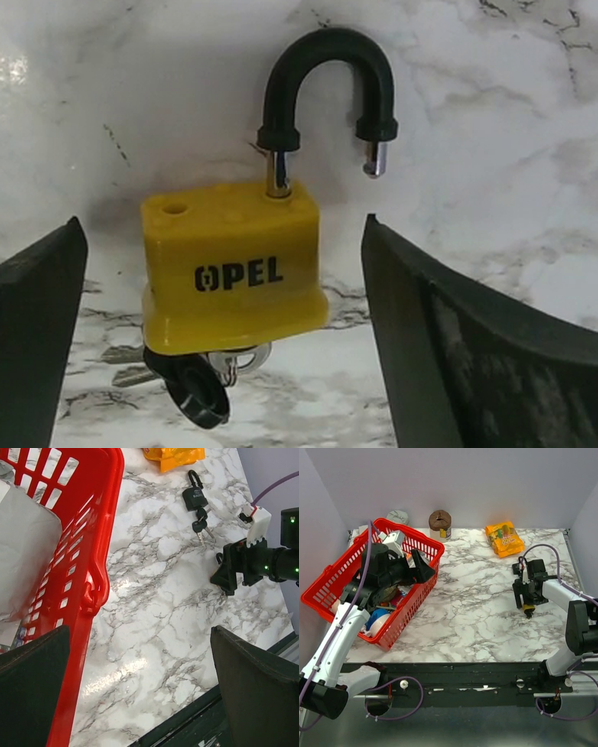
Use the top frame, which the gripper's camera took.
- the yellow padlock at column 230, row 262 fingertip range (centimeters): 1.3
